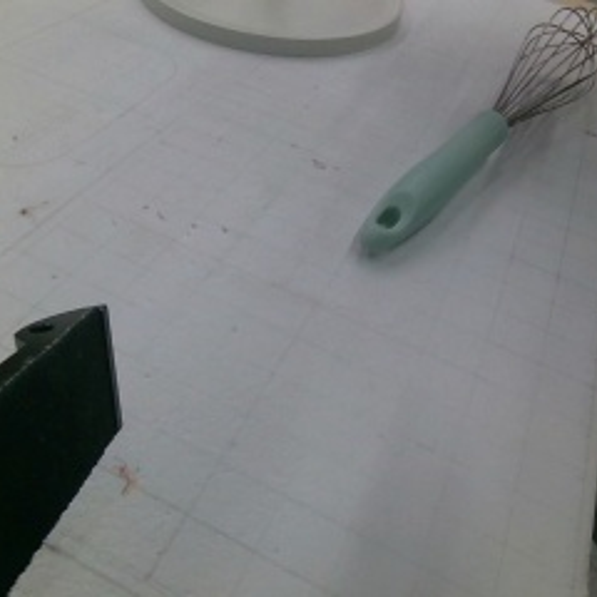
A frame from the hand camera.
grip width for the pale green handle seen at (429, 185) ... 0.024 m.
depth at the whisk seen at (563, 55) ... 0.452 m.
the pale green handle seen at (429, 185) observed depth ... 0.265 m.
